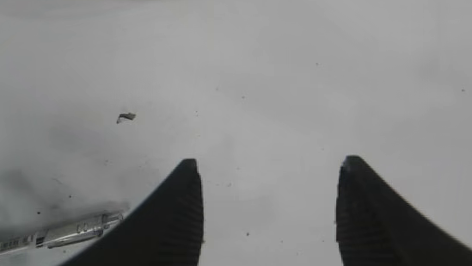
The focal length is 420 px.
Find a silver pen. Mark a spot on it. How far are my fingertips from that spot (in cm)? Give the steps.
Where the fingertips would meet: at (266, 169), depth ≈ 12.1 cm
Silver pen: at (88, 228), depth ≈ 30.1 cm
Ahead = object depth - fingertip depth = 30.1 - 12.1 = 18.0 cm
Right of the fingertips ≈ -12.7 cm
Down from the fingertips ≈ 7.9 cm
Total distance = √(ahead² + right² + down²) = √(18.0² + (-12.7)² + 7.9²) = 23.4 cm
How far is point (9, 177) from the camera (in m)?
0.31
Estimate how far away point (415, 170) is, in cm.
29.9
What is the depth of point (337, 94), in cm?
29.4
